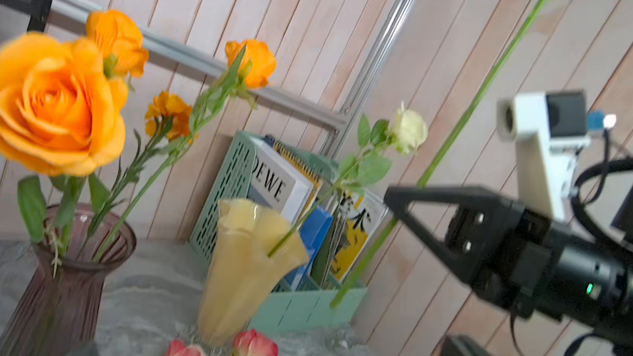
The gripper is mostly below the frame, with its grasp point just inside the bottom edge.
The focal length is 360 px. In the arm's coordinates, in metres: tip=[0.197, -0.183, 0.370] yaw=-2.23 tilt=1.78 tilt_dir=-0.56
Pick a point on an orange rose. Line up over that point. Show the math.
Orange rose: at (47, 101)
Spot straight below the gripper: below the image
Error right in the image ≈ -0.129 m
Error up in the image ≈ 0.113 m
Image right, in the arm's axes = (cos(yaw), sin(yaw)) = (cos(-2.23), sin(-2.23)) = (-0.612, -0.790)
Image up, in the arm's axes = (-sin(yaw), cos(yaw)) = (0.790, -0.612)
Move = error right · image right + error up · image up = -0.129 · (-0.612, -0.790) + 0.113 · (0.790, -0.612) = (0.168, 0.033) m
Target = tip + move = (0.197, -0.183) + (0.168, 0.033) = (0.365, -0.150) m
Length of the move = √(0.168² + 0.033²) = 0.171 m
Lined up already (within 0.02 m)? 0.171 ≥ 0.02, so no
